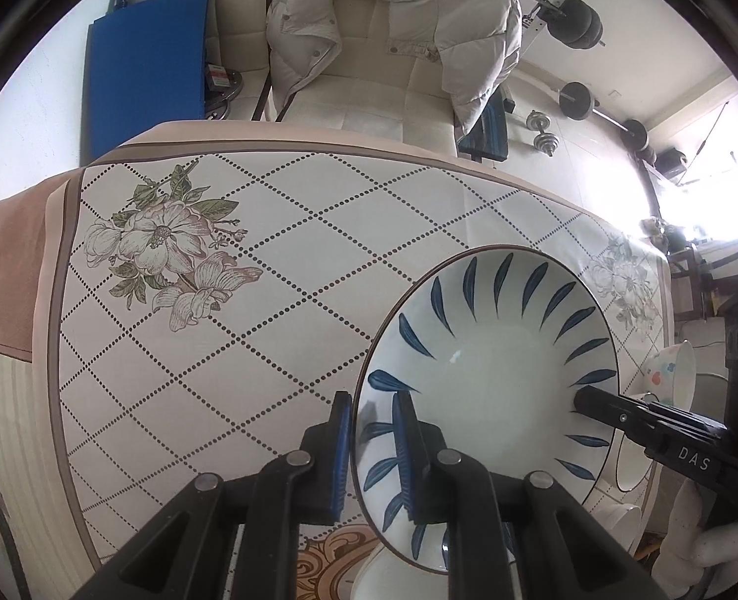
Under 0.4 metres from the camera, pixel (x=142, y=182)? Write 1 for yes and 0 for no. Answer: 1
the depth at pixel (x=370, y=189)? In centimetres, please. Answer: about 24.8 centimetres
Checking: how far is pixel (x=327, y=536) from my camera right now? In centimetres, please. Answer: about 19.2 centimetres
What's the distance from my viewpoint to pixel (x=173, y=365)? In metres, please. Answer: about 0.196 metres
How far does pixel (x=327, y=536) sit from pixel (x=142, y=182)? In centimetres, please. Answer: about 36.0 centimetres
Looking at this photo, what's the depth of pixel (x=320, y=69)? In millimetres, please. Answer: about 556 millimetres
